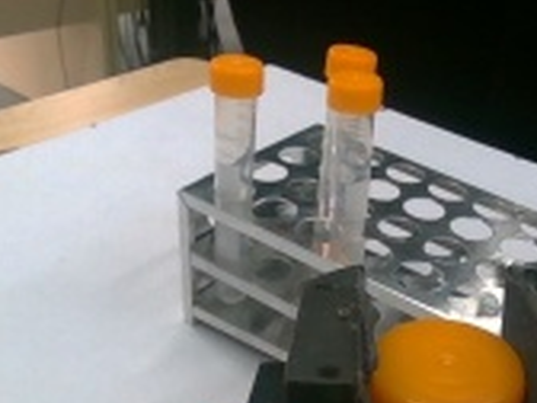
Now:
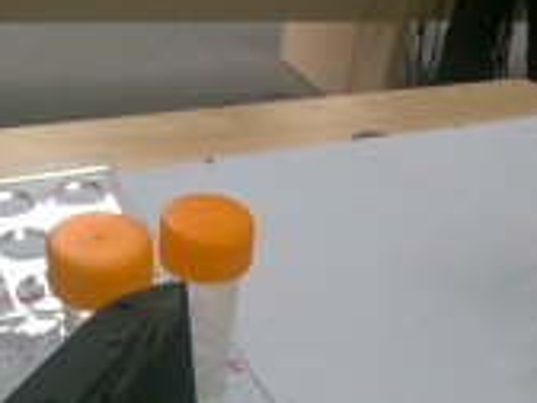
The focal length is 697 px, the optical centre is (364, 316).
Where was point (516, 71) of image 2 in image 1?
[230, 47]
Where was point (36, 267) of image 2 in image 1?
out of view
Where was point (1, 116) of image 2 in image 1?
out of view
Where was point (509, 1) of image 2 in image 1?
out of view
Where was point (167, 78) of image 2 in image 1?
out of view
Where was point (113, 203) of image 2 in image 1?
out of view
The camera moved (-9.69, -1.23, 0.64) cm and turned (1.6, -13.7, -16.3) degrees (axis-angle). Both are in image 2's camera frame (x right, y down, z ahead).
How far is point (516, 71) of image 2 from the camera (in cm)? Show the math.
Same point in image 1: (230, 47)
Lens distortion: small
Without the rotation = (230, 47) rotated by (-1.6, 13.7, 16.3) degrees = (473, 67)
Parallax in x = 473 - 516 = -43 px
Pixels from centre = 473 - 364 = 109 px
Depth = (focal length * move right - pixels from centre * move ahead) / parallax = (697 * (-9.69) - 109 * 0.64) / (-43) = (-6753.93 - 69.76) / (-43) = -6823.69 / (-43) = 158.7 cm
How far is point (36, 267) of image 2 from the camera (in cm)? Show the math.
Same point in image 1: out of view, so can't triangulate
Depth: about 20.8 cm
